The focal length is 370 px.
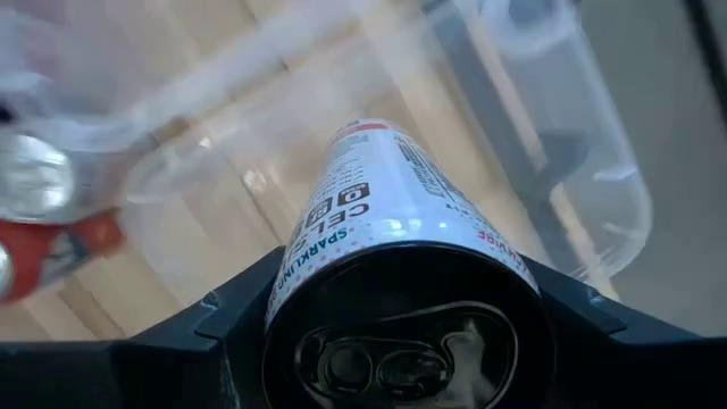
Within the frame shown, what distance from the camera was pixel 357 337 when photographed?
66mm

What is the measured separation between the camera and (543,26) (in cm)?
33.0

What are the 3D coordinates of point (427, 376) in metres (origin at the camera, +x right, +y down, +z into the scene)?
(0.012, 0.032, 0.068)

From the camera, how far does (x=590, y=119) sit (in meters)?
0.35

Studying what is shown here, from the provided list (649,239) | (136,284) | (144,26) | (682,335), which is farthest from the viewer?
(649,239)

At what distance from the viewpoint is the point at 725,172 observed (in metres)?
0.37

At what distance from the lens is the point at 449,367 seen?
6.8cm

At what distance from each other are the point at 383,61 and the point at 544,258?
251 millimetres

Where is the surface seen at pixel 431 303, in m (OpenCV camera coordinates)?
(0.012, 0.018, 0.066)

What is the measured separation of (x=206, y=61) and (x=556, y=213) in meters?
0.35

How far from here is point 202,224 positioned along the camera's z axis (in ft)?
1.11

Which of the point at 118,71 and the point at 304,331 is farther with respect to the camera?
the point at 118,71

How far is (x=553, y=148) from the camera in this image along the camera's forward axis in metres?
0.35

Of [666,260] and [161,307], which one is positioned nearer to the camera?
[161,307]

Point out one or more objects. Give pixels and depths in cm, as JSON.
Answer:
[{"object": "gripped can", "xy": [391, 216], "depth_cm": 7.2}]

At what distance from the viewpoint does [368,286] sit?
0.211ft

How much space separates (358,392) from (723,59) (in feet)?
1.55

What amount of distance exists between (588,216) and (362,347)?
0.37 m
